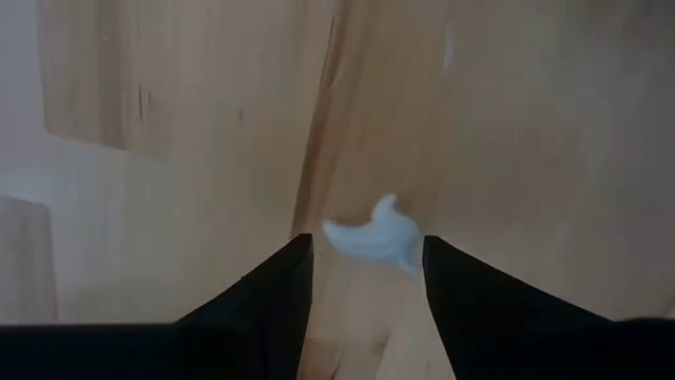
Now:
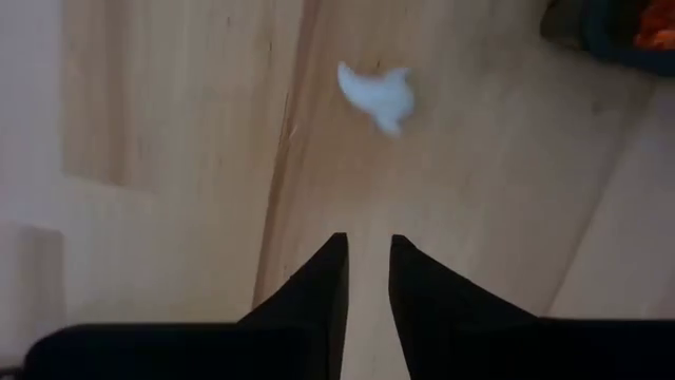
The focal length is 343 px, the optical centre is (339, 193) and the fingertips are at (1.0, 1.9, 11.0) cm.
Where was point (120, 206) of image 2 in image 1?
[120, 171]
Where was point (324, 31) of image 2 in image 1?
out of view
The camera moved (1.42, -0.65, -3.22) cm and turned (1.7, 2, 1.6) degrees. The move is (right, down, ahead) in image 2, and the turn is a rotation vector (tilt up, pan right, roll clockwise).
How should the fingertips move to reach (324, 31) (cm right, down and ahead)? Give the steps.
In image 1: out of view, so can't triangulate
Depth by eye ≈ 12.8 cm
Right of the camera = (x - centre x) * depth / focal length = (324 - 339) * 12.8 / 343 = -0.6 cm
Down from the camera = (y - centre y) * depth / focal length = (31 - 193) * 12.8 / 343 = -6.0 cm
Offset = (right, down, depth) - fingertips = (-0.6, -6.0, 12.8) - (1.0, 1.9, 11.0) = (-1.6, -7.9, 1.8) cm
If I closed now, would that point be between the fingertips? no
